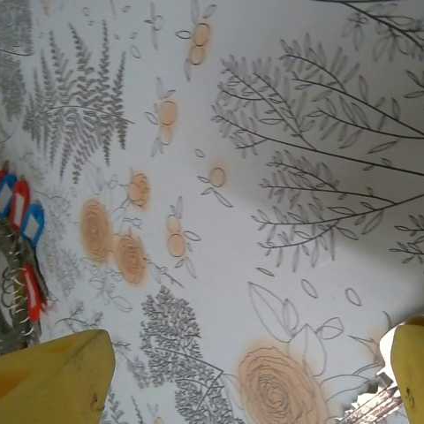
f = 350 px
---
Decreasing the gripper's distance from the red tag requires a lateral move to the left.
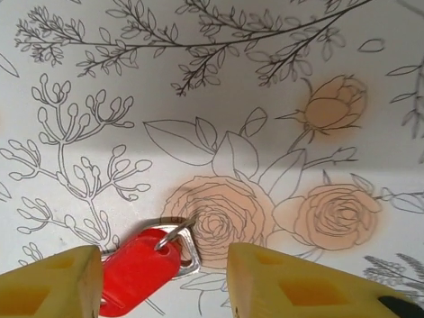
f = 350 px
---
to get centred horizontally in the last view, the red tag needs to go right.
